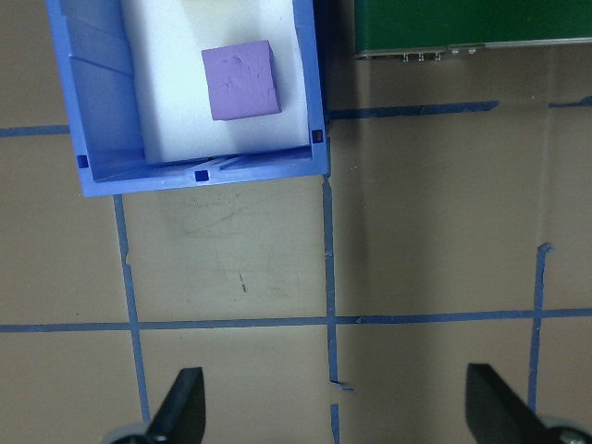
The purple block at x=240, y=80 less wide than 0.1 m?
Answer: yes
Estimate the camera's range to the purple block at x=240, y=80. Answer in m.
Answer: 0.369 m
